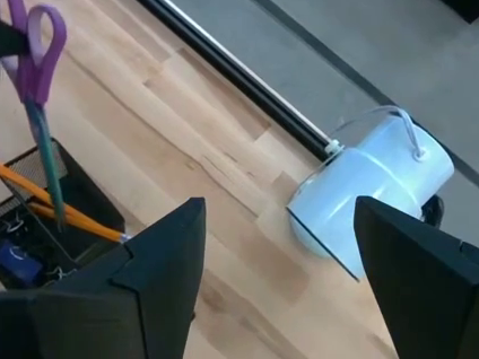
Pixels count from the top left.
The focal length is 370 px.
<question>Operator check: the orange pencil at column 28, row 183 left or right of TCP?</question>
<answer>left</answer>
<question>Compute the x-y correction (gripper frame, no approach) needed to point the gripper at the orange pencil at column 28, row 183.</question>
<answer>left 217 millimetres / down 87 millimetres</answer>
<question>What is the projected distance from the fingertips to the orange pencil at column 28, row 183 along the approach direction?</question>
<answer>~209 millimetres</answer>
